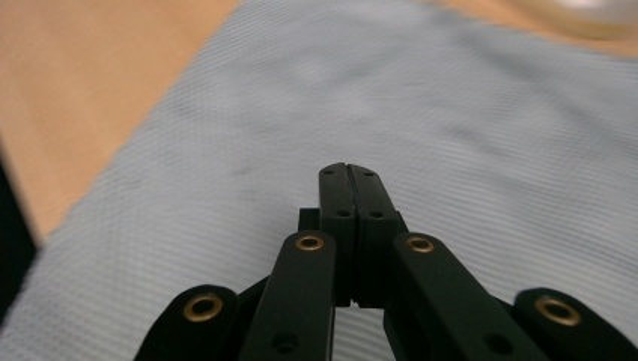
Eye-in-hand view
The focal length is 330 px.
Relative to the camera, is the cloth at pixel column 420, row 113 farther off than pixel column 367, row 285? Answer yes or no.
Yes.
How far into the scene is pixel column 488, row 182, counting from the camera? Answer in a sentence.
The camera sees pixel column 488, row 182 at a depth of 15.8 cm.
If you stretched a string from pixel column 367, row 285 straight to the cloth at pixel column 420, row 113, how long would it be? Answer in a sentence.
The cloth at pixel column 420, row 113 lies at a distance from pixel column 367, row 285 of about 12.4 cm.
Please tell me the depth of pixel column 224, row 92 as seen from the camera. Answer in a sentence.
Measured from the camera, pixel column 224, row 92 is 18.3 cm away.
